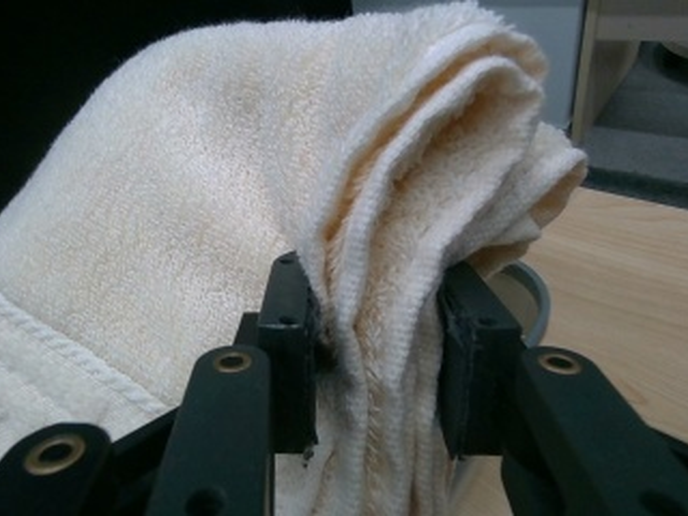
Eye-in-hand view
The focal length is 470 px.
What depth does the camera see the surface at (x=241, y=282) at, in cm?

~9.7 cm

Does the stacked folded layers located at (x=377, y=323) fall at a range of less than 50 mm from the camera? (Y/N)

N

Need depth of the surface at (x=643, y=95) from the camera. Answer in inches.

~58.7 in

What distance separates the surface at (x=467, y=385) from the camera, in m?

~0.076 m

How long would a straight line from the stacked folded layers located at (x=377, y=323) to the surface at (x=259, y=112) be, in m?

~0.053 m

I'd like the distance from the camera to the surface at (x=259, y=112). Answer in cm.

~10.2 cm

